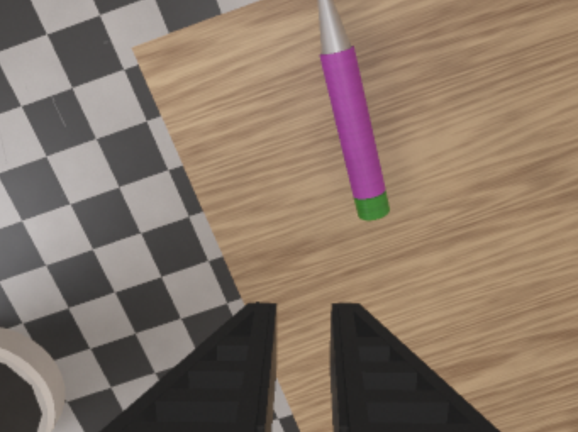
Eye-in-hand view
Query: Say how far the spot at [395, 256] is from the marker at [350, 109]. (in inches)
Result: 4 in
Query: Camera-wise, the marker at [350, 109] or the spot at [395, 256], which is closer?
Result: The marker at [350, 109]
Query: How far away does the spot at [522, 77] sit from the point where this was shot? (in inches)
Result: 13 in
Query: Find the real distance, not the image one, between the spot at [175, 24] and the spot at [497, 187]. (in inches)
Result: 8 in
Query: What's the camera's distance to the spot at [122, 38]? (in inches)
Result: 12 in
